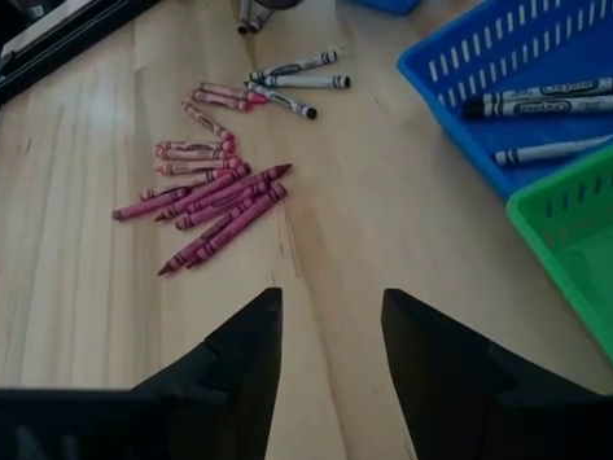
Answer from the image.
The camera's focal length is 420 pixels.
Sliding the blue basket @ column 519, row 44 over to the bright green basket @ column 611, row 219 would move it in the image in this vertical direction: down.
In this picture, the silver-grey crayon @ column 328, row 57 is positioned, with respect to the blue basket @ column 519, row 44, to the left.
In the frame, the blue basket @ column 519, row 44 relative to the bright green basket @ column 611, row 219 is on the left.
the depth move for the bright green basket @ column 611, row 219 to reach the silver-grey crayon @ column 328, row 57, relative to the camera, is farther
